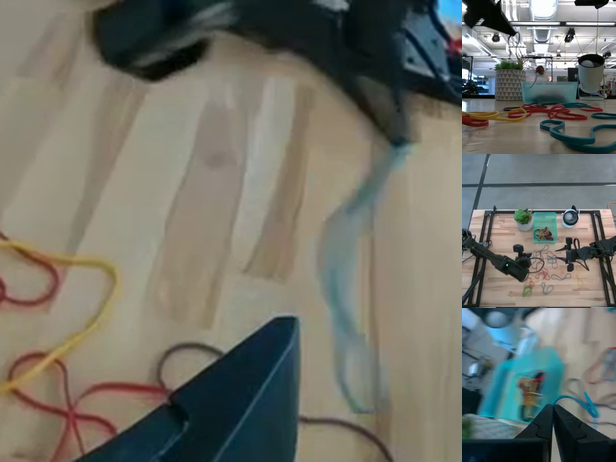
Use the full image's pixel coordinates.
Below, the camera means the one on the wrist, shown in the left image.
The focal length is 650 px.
What depth does the camera see pixel (12, 451) at in cm? Return JSON.
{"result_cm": 32.1}
Work out which of pixel (260, 366) and pixel (175, 213) is closer to the camera. Return JSON.
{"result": "pixel (260, 366)"}
Looking at this photo, is pixel (392, 246) or pixel (340, 447) farther from where the picture was taken? Return JSON.
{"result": "pixel (392, 246)"}
Judging from the image, how far is pixel (440, 386) from pixel (175, 213) in cm? Return JSON.
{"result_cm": 20.4}
Along the viewing direction, how far away is pixel (440, 386) in cm? Return JSON.
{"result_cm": 39.0}
How far off is pixel (228, 268) from pixel (12, 451) in cm? Return JSON.
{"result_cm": 16.1}
Using depth, how far is pixel (340, 447) from pixel (260, 366) in cm? Return JSON.
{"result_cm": 29.0}
